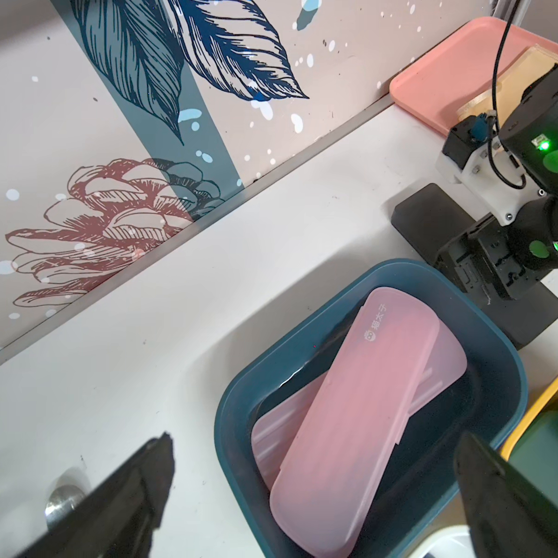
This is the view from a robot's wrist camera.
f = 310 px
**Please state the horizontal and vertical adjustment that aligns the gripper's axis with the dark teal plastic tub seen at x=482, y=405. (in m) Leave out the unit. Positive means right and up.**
0.159, -0.151

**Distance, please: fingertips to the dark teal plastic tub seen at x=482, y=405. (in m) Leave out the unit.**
0.265

